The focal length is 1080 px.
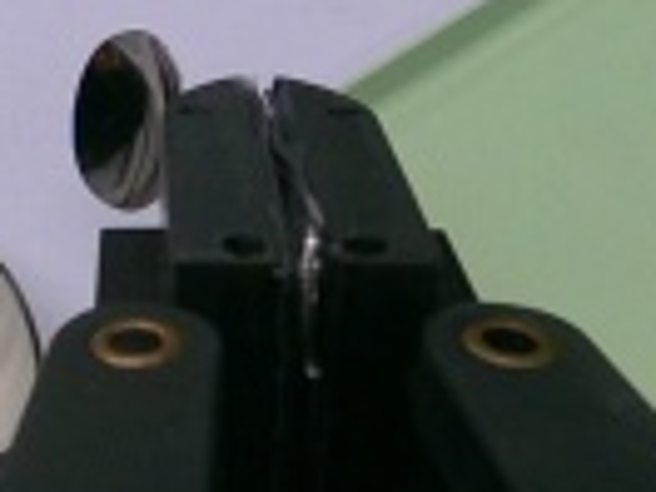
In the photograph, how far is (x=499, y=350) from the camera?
77 millimetres

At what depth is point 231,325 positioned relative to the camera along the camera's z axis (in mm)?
83

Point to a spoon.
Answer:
(126, 116)

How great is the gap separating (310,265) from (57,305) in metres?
0.219

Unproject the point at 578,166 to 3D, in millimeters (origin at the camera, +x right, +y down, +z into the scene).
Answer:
(65, -22, 303)

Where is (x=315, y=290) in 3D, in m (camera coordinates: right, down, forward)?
(-0.001, 0.003, 0.086)

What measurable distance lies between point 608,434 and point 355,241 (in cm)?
2.6

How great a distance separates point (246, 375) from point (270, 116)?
42 mm

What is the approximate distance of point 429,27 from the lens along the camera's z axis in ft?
1.157

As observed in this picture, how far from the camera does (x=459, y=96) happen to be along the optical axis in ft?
1.071

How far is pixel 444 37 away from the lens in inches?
13.07

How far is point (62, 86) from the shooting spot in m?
0.357

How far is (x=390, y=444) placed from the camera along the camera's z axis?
0.290ft

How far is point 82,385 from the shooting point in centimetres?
6.8
